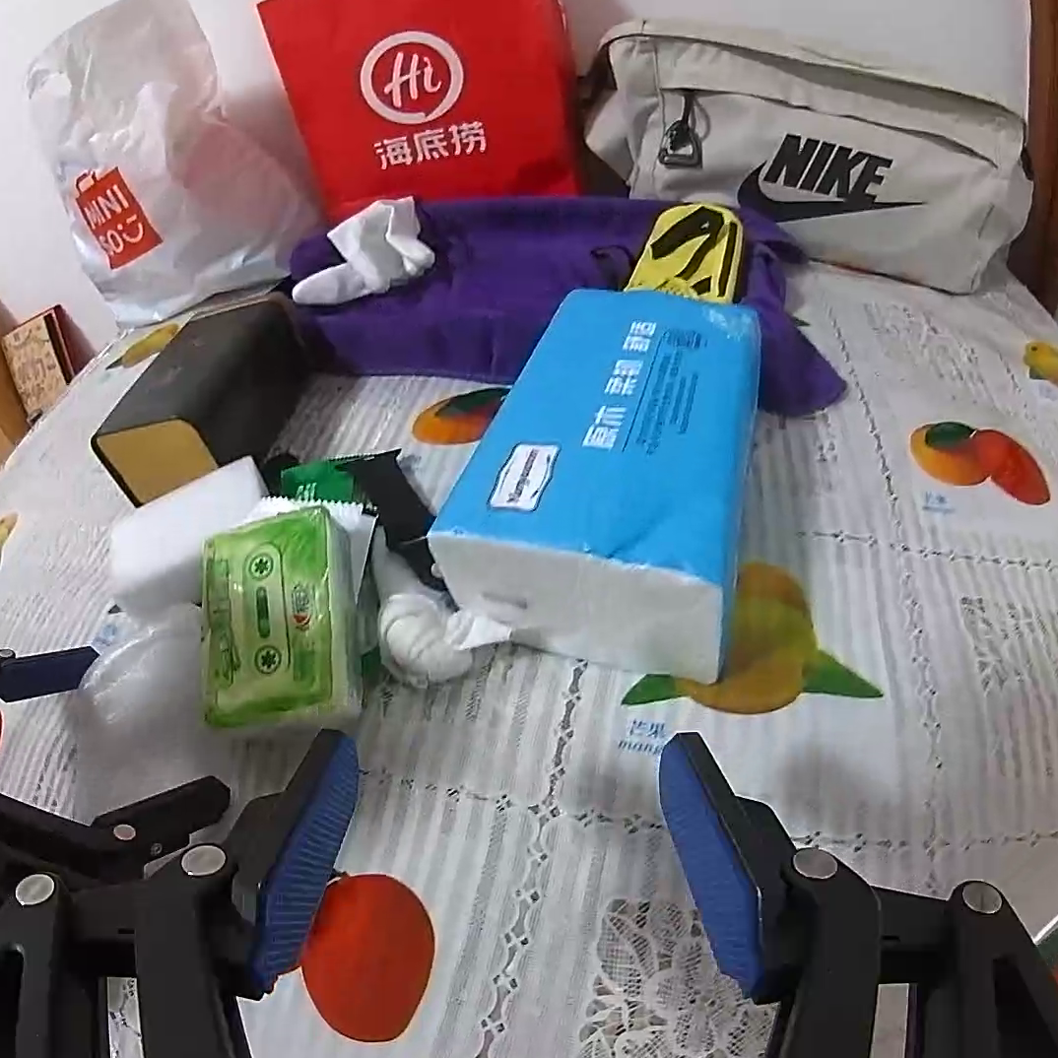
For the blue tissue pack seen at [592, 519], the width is 8.5 centimetres.
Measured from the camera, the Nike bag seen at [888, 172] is 28.9 centimetres away.
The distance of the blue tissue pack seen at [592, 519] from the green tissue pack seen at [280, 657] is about 10.9 centimetres.
